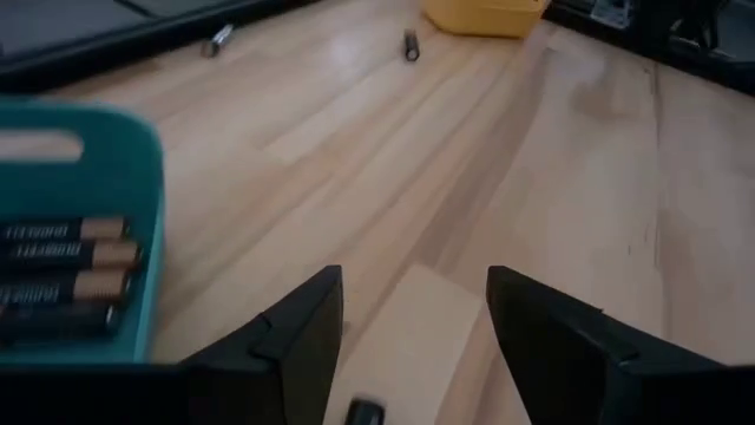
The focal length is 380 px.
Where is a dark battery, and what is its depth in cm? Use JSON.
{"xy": [85, 319], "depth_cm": 14.3}
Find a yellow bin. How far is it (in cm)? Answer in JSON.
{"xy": [457, 21], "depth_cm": 43.4}
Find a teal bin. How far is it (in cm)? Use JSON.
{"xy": [106, 184], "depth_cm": 15.9}
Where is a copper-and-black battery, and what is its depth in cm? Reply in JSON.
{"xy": [43, 254], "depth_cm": 15.0}
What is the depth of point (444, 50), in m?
0.412
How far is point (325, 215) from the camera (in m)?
0.217
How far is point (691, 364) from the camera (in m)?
0.054
